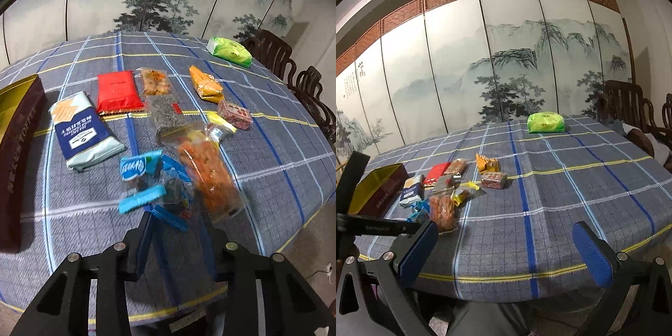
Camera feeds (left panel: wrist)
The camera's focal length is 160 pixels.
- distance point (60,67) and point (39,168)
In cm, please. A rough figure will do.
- about 27 cm
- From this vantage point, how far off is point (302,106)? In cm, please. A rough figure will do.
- about 40 cm
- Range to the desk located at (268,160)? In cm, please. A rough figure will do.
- about 20 cm
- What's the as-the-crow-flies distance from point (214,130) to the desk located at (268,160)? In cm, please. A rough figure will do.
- about 10 cm
